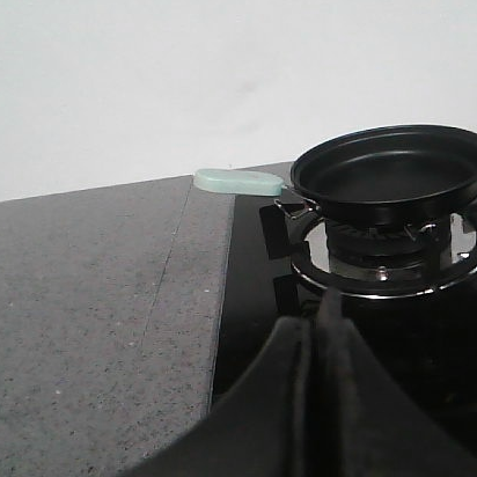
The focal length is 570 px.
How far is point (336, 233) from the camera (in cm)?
47.9
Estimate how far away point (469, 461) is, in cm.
6.4
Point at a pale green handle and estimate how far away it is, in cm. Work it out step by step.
Position in the image: (239, 182)
Opposite edges: (193, 179), (282, 185)
Size in the image = √((282 - 193)² + (185 - 179)²) = 89 px
Physical size ≈ 6.4 cm
Distance from the camera = focal length × physical size / size in the image = 570 × 6.4 / 89 = 41.0 cm
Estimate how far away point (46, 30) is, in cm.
65.8
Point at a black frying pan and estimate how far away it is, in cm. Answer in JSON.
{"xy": [403, 174], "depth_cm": 51.7}
